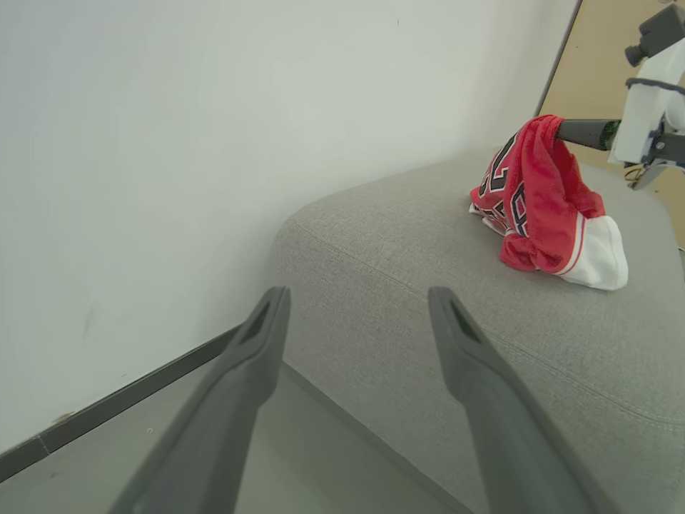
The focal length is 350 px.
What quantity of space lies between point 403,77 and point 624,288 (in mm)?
548

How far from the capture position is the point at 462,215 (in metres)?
0.478

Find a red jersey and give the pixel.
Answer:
[538,200]

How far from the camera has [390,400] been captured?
1.332 ft

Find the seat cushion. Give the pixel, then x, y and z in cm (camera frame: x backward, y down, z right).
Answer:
(405, 240), at (-42.6, -2.0, 7.8)

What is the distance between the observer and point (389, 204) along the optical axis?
497 millimetres

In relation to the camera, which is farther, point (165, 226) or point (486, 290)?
point (165, 226)

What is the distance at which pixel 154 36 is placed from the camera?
1.194ft

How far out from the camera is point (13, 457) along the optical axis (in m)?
0.450

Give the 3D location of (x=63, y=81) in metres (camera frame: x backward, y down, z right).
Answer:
(-0.328, -0.165, -0.263)

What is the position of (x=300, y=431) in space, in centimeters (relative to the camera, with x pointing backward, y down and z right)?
(-56.8, 27.9, -6.7)

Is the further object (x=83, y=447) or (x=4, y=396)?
(x=83, y=447)

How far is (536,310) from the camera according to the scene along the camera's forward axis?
33.9cm

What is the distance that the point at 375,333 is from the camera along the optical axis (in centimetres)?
39.8

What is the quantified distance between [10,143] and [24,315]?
0.191m

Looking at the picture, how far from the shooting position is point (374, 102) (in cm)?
66.7

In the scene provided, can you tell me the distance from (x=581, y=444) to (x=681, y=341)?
0.162m

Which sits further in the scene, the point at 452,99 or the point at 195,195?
the point at 452,99

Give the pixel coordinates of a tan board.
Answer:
(610, 78)

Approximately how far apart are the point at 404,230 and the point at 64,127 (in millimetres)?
375
